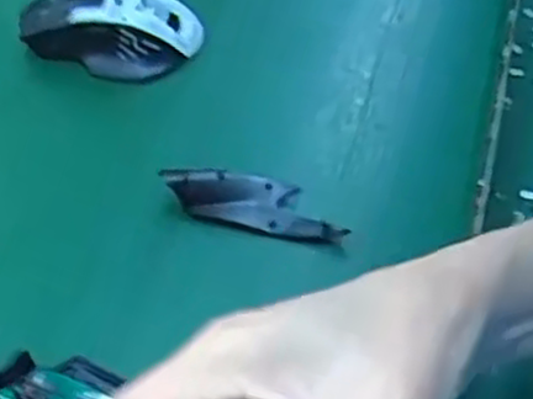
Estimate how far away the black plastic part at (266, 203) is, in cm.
47.4
